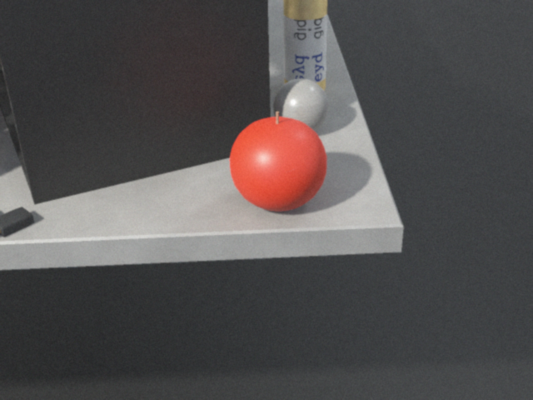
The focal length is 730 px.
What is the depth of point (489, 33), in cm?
279.9
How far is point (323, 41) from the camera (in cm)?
81.2
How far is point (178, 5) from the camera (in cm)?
62.0
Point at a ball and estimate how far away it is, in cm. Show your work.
Pixel: (302, 102)
Edge pixels: (277, 92), (327, 110)
Size in pixels = sqrt((327 - 277)^2 + (110 - 92)^2) = 53 px
Physical size ≈ 5.3 cm
Distance = focal length * physical size / size in pixels = 730 * 5.3 / 53 = 73.0 cm
